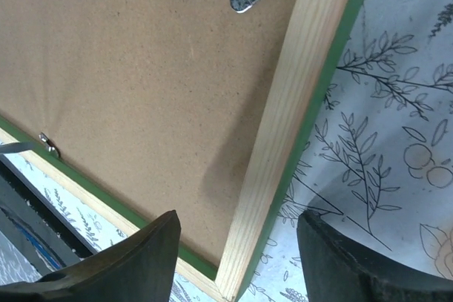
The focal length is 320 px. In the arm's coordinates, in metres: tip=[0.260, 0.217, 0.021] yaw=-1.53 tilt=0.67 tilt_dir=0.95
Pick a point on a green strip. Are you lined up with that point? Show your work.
Green strip: at (292, 162)
Spot straight below the gripper: (237, 217)
Offset right in the image ≈ 0.021 m
Offset up in the image ≈ 0.029 m
Image right, in the arm's axes = (cos(yaw), sin(yaw)) = (cos(-1.53), sin(-1.53)) = (0.041, -0.999)
Image up, in the arm's axes = (-sin(yaw), cos(yaw)) = (0.999, 0.041)
Move = offset right × image right + offset up × image up = 0.021 × (0.041, -0.999) + 0.029 × (0.999, 0.041) = (0.030, -0.020) m
Target = tip + move = (0.260, 0.217) + (0.030, -0.020) = (0.290, 0.197) m
Length of the move = √(0.030² + (-0.020)²) = 0.036 m
Lined up (within 0.02 m)? 0.036 ≥ 0.02, so no
